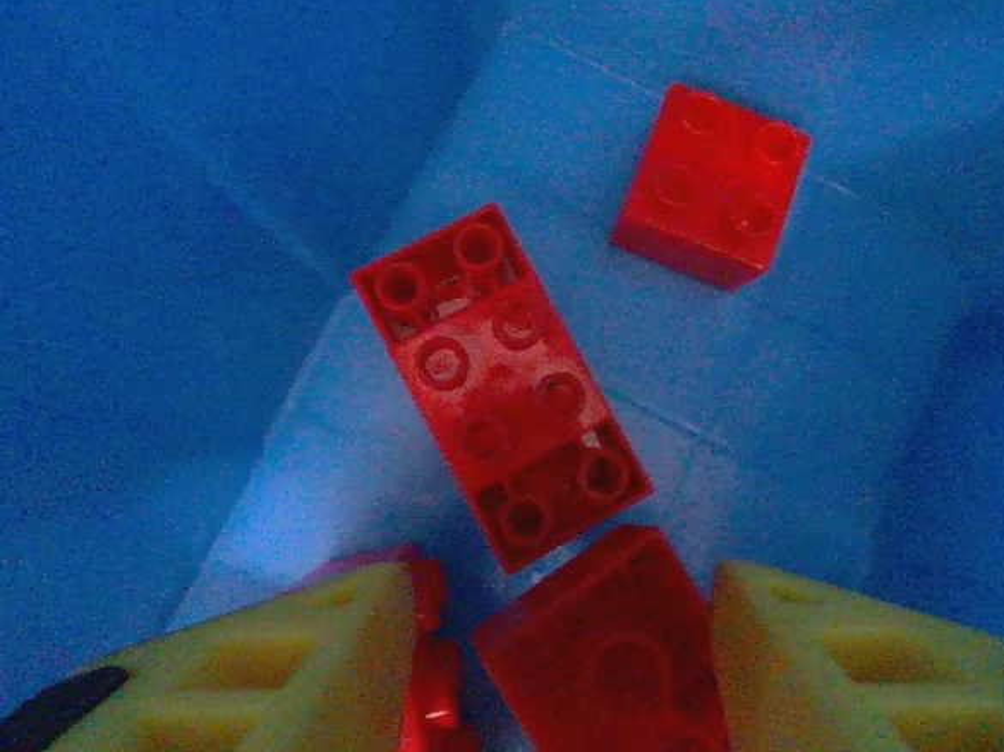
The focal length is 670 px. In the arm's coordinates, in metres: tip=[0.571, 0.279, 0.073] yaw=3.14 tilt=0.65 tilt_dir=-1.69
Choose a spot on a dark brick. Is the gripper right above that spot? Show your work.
Dark brick: at (601, 658)
Going straight down, the gripper lands at: (558, 589)
Offset right in the picture ~ 0.006 m
Offset up in the picture ~ -0.010 m
Picture right, in the arm's axes = (cos(yaw), sin(yaw)) = (cos(3.14), sin(3.14)) = (-1.000, 0.002)
Picture up, in the arm's axes = (-sin(yaw), cos(yaw)) = (-0.002, -1.000)
Move = offset right * picture right + offset up * picture up = 0.006 * (-1.000, 0.002) + (-0.010) * (-0.002, -1.000) = (-0.006, 0.010) m
New position = tip + move = (0.571, 0.279) + (-0.006, 0.010) = (0.565, 0.289) m
Distance to move = sqrt((-0.006)**2 + 0.010**2) = 0.012 m
Lined up (within 0.02 m)? 0.012 < 0.02, so yes
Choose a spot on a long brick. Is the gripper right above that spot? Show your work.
Long brick: at (502, 383)
Going straight down, the gripper lands at: (558, 589)
Offset right in the picture ~ -0.008 m
Offset up in the picture ~ 0.033 m
Picture right, in the arm's axes = (cos(yaw), sin(yaw)) = (cos(3.14), sin(3.14)) = (-1.000, 0.002)
Picture up, in the arm's axes = (-sin(yaw), cos(yaw)) = (-0.002, -1.000)
Move = offset right * picture right + offset up * picture up = -0.008 * (-1.000, 0.002) + 0.033 * (-0.002, -1.000) = (0.008, -0.033) m
New position = tip + move = (0.571, 0.279) + (0.008, -0.033) = (0.579, 0.246) m
Distance to move = sqrt(0.008**2 + (-0.033)**2) = 0.034 m
Lined up (within 0.02 m)? 0.034 >= 0.02, so no
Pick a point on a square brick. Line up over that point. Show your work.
Square brick: at (713, 182)
Going straight down, the gripper lands at: (558, 589)
Offset right in the picture ~ 0.034 m
Offset up in the picture ~ 0.074 m
Picture right, in the arm's axes = (cos(yaw), sin(yaw)) = (cos(3.14), sin(3.14)) = (-1.000, 0.002)
Picture up, in the arm's axes = (-sin(yaw), cos(yaw)) = (-0.002, -1.000)
Move = offset right * picture right + offset up * picture up = 0.034 * (-1.000, 0.002) + 0.074 * (-0.002, -1.000) = (-0.034, -0.074) m
New position = tip + move = (0.571, 0.279) + (-0.034, -0.074) = (0.537, 0.205) m
Distance to move = sqrt((-0.034)**2 + (-0.074)**2) = 0.081 m
Lined up to begin with (within 0.02 m)? 0.081 >= 0.02, so no
